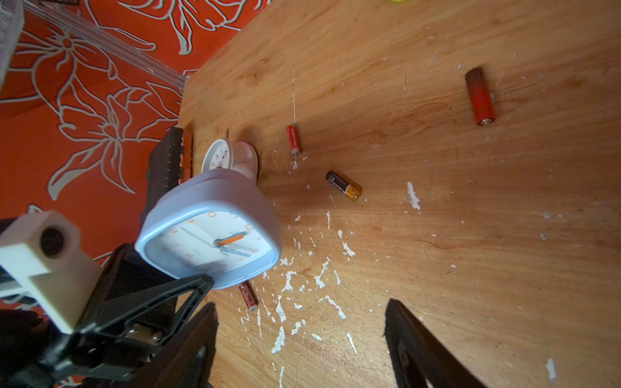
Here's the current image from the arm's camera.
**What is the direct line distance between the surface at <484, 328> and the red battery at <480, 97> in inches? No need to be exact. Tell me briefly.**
It's about 7 inches.

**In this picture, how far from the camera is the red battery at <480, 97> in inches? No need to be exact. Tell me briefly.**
Approximately 7 inches.

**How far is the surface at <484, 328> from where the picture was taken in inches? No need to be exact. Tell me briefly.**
7 inches.

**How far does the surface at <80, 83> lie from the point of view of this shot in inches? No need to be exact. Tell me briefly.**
Its depth is about 24 inches.

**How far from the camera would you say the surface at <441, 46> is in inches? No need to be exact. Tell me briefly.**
That's 9 inches.

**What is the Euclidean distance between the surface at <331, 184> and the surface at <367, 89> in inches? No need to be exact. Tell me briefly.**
Close to 5 inches.

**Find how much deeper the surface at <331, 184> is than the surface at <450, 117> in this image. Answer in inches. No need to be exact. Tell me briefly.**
Approximately 3 inches.

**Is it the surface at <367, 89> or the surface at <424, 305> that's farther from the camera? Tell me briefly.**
The surface at <367, 89> lies farther out.

